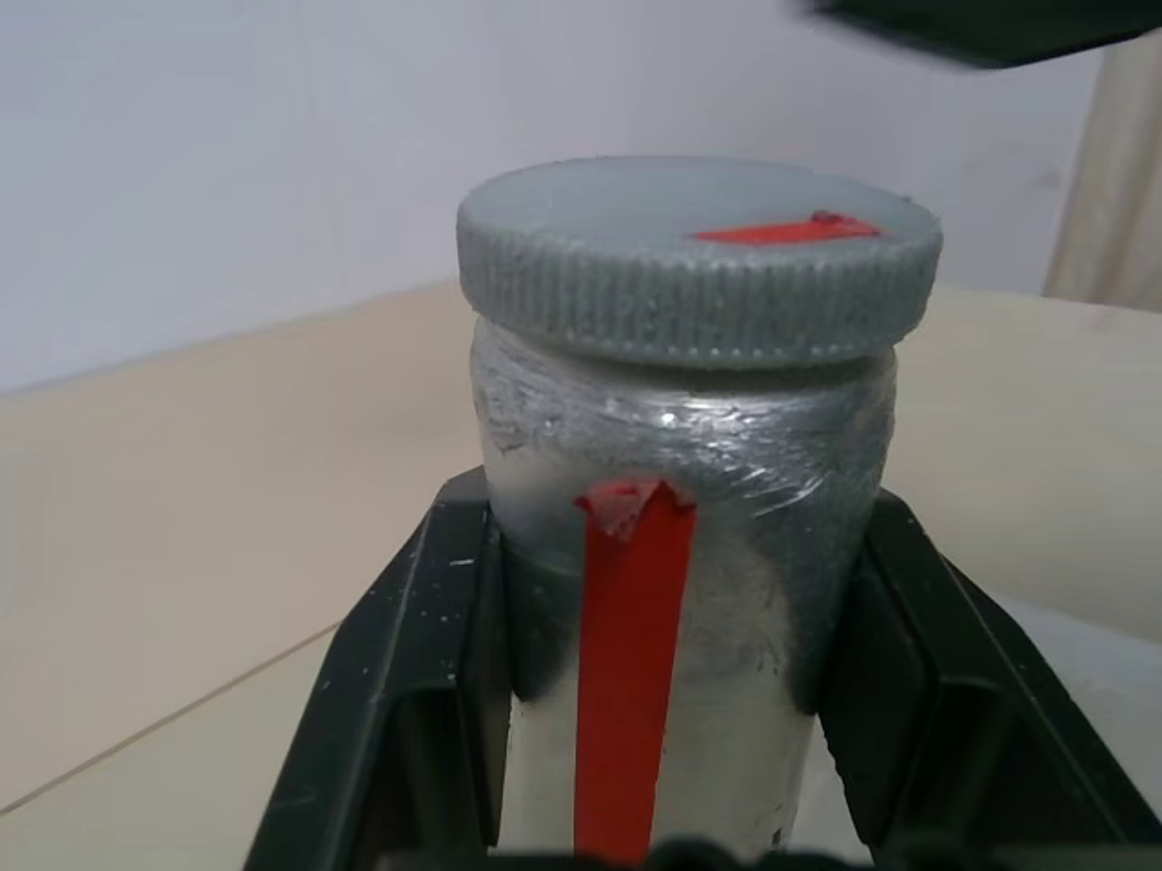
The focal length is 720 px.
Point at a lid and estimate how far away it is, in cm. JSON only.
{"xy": [699, 254], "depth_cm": 5.4}
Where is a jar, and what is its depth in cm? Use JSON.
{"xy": [672, 547], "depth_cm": 6.2}
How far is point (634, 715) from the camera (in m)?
0.07
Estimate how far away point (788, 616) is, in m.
0.07
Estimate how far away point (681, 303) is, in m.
0.05
